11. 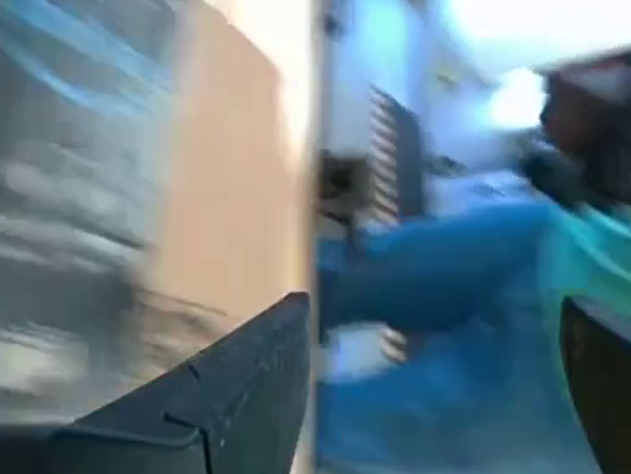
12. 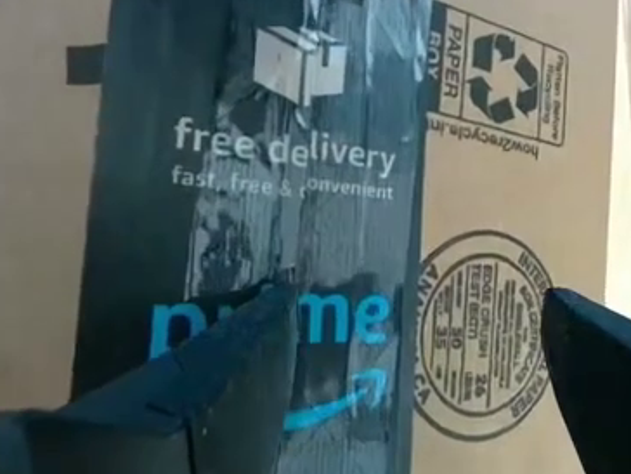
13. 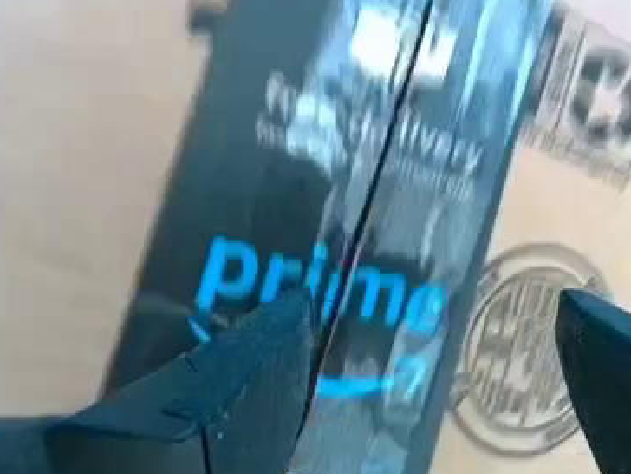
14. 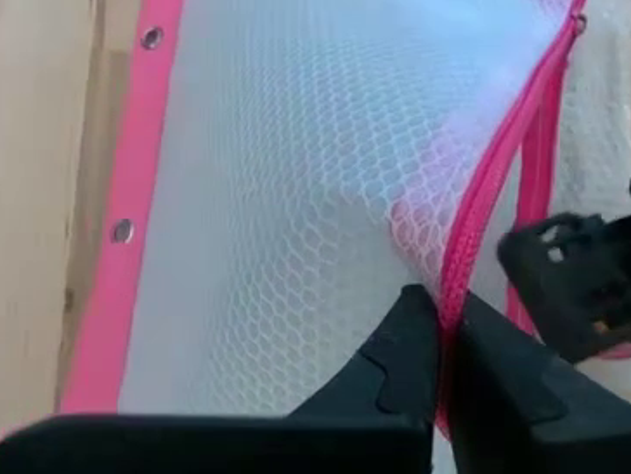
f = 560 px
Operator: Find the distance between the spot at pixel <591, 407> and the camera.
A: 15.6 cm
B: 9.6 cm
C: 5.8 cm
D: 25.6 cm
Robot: C
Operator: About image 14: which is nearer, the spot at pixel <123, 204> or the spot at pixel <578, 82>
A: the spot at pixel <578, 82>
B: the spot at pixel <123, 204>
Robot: B
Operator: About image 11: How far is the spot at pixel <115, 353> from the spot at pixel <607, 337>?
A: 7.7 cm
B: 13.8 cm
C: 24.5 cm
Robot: C
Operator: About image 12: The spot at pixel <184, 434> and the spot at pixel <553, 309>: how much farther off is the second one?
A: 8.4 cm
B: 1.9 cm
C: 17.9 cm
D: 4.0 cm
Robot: D
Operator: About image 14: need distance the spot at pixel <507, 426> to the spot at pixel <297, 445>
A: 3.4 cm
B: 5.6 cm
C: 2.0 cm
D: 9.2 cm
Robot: A
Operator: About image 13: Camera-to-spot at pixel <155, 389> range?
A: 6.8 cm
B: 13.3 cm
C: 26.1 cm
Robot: A
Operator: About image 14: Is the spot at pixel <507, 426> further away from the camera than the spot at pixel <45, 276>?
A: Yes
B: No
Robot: B
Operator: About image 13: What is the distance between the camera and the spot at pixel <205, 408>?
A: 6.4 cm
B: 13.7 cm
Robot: A
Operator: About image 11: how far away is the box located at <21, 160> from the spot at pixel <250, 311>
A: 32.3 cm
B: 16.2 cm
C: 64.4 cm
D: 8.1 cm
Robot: B
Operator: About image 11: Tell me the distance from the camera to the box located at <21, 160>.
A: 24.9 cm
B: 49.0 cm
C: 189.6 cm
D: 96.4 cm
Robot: A
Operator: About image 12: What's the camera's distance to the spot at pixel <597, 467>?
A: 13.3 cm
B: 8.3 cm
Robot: B
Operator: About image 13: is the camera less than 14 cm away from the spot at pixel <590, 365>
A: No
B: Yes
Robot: B
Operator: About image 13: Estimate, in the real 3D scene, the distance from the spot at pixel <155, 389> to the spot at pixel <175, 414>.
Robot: 0.7 cm.
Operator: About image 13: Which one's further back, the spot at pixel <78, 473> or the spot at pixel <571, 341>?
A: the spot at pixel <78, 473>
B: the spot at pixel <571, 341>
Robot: B
